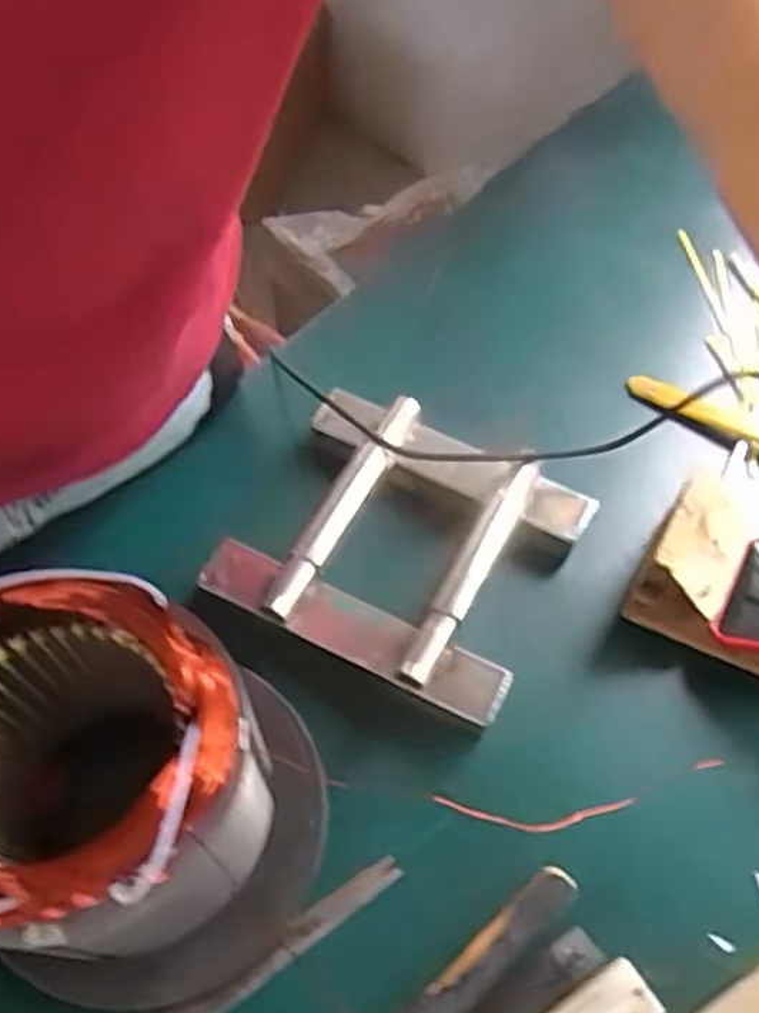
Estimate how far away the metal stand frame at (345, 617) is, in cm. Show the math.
Opposite edges: (214, 549), (507, 696)
Actual size: about 21.0 cm
Apparent size = sqrt((507 - 214)^2 + (696 - 549)^2) = 328 px
Focal length: about 860 px
Depth = focal length * actual size / apparent size = 860 * 21.0 / 328 = 55.1 cm
